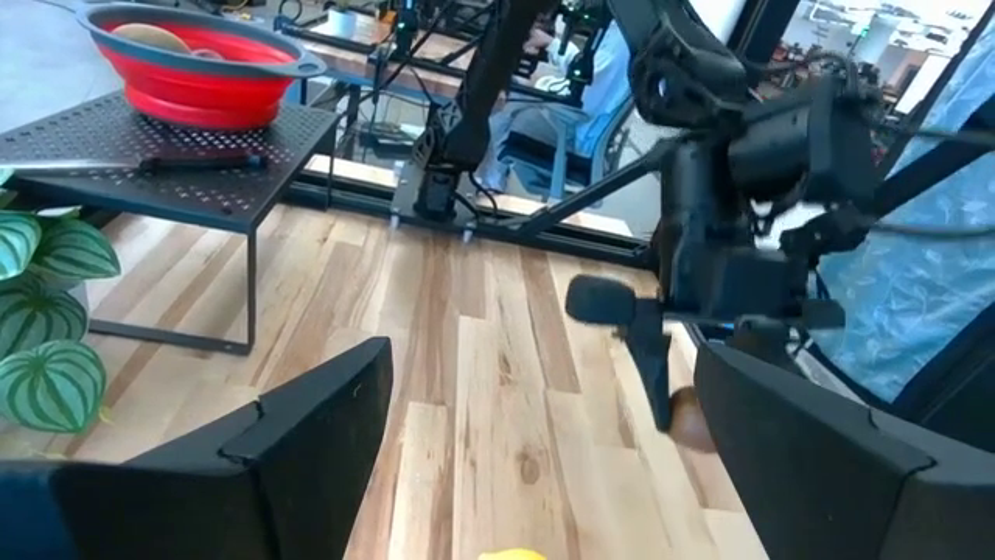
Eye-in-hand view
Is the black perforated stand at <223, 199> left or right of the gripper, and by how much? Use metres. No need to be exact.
left 0.24 m
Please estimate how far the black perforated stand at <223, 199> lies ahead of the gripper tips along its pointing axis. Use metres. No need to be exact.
roughly 0.31 m
